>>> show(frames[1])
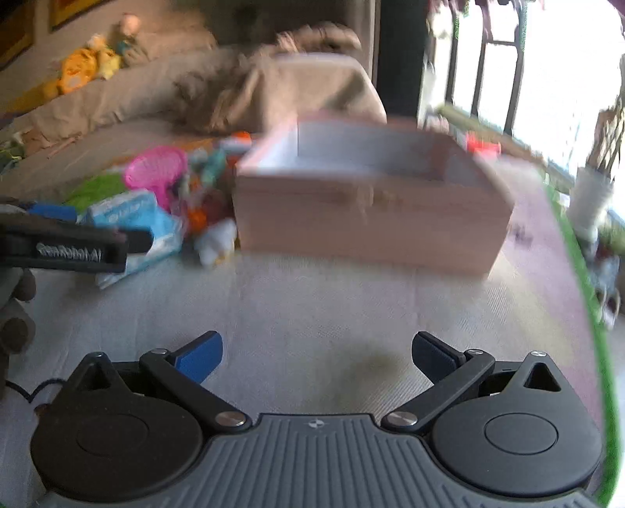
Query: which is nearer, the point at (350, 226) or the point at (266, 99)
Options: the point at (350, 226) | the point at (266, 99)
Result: the point at (350, 226)
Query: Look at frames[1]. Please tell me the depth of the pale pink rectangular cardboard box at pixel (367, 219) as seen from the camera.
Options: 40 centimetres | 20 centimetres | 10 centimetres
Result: 20 centimetres
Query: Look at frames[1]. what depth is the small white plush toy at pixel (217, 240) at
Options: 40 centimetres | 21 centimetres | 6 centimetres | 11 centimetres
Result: 21 centimetres
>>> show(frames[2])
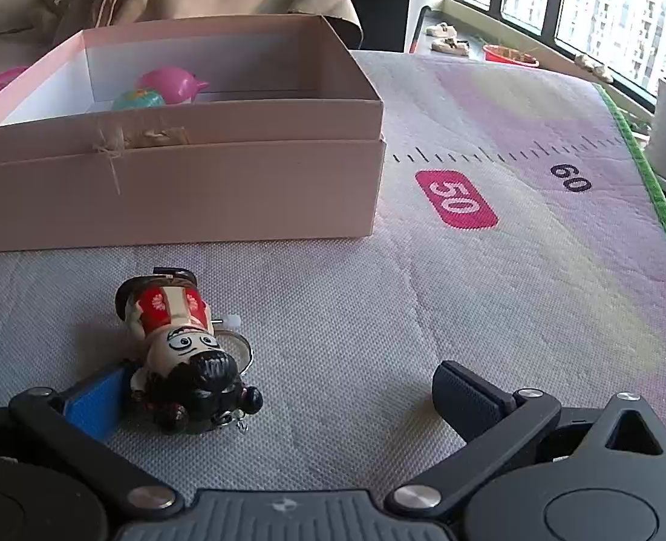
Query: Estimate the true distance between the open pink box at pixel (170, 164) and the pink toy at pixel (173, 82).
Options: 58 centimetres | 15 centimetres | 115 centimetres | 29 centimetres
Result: 15 centimetres
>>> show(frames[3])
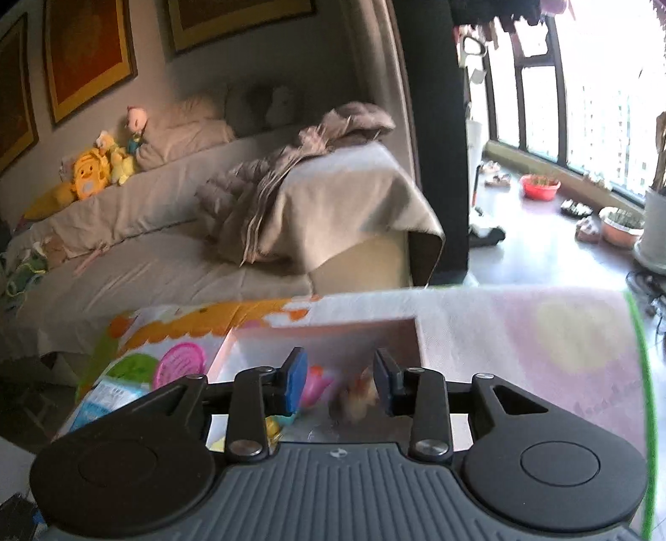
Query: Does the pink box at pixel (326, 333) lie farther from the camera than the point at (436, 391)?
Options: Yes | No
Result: Yes
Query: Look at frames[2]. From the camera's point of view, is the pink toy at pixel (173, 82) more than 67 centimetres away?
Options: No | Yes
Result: No
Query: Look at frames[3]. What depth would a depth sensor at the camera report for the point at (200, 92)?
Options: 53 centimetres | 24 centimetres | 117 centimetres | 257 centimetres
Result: 117 centimetres
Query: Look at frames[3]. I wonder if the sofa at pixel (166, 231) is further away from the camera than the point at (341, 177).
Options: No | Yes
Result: Yes
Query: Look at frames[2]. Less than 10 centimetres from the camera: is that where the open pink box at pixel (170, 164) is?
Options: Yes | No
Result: No
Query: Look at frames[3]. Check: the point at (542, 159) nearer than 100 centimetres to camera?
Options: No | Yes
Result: No
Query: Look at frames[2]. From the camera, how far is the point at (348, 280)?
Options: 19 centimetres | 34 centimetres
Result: 19 centimetres
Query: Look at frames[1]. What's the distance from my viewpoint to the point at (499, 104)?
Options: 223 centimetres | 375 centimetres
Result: 223 centimetres
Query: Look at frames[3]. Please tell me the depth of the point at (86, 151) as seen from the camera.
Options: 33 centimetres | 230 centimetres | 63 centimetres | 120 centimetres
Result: 120 centimetres
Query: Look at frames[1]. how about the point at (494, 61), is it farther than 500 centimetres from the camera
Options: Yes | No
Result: No
